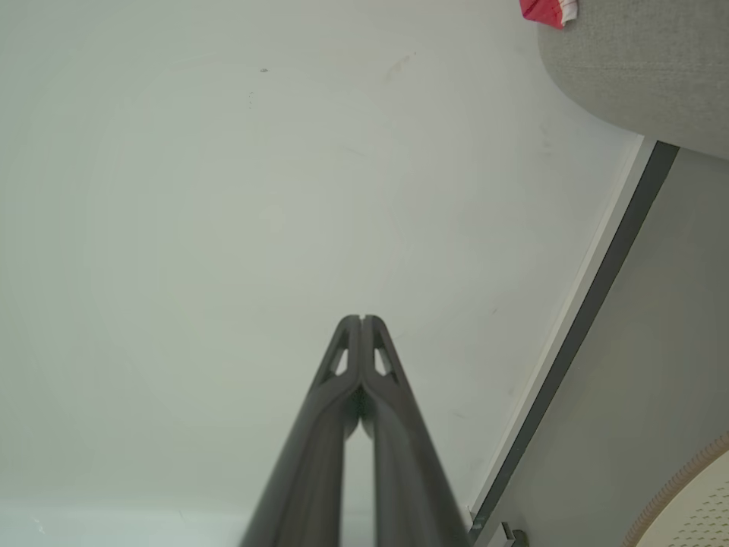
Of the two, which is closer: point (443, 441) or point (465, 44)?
point (465, 44)

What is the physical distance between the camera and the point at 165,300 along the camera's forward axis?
60.6 cm

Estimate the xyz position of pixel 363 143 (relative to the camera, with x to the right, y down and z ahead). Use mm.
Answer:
(-3, -175, 513)

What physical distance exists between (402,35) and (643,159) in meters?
0.39

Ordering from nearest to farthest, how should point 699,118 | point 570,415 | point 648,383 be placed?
1. point 699,118
2. point 648,383
3. point 570,415

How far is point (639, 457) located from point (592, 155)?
1.552 ft

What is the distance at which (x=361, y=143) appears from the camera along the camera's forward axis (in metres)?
0.51

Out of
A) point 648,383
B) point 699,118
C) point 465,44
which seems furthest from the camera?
point 648,383

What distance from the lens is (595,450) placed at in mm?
638

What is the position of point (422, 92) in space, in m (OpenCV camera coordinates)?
(0.073, -0.232, 0.489)

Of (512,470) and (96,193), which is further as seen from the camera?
(512,470)

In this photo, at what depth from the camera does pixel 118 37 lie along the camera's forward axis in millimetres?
445

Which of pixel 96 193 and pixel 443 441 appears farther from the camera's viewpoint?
pixel 443 441

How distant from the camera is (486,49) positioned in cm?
47.0

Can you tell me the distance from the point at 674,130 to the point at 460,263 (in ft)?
1.19

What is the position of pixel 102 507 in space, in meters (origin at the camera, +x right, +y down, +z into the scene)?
(-0.642, 0.569, 0.831)

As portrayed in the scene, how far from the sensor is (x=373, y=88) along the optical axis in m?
0.48

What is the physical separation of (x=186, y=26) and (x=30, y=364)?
638 mm

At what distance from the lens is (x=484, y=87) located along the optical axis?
1.603ft

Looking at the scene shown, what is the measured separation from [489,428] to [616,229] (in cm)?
46.7

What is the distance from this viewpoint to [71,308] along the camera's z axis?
60.0 centimetres

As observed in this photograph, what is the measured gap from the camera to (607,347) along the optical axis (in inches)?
25.60

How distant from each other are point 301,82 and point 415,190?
20.5 cm
